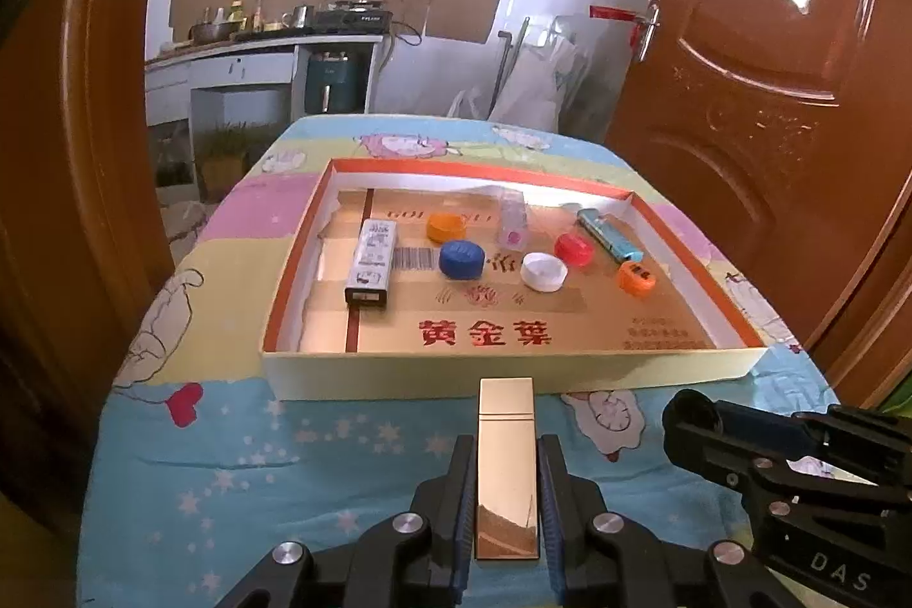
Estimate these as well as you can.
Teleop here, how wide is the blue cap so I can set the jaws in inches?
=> 1.1 inches
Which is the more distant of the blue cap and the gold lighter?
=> the blue cap
